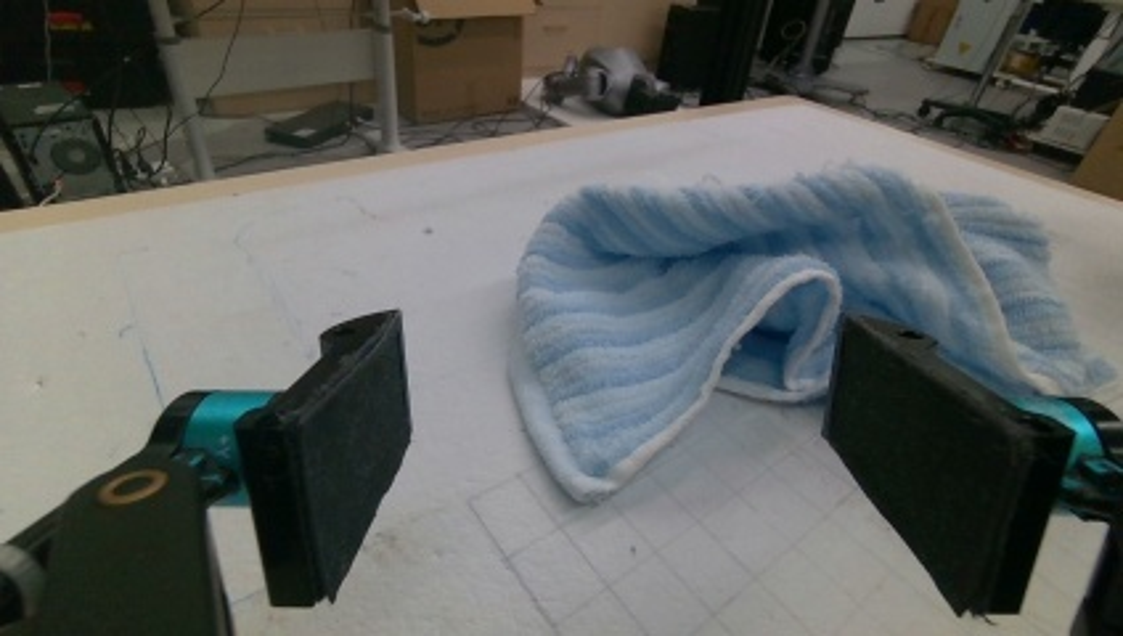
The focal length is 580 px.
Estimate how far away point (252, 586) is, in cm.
15.6
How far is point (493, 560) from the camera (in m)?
0.171
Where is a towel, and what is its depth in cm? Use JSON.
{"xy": [740, 329], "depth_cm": 21.3}
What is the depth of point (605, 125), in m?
0.521
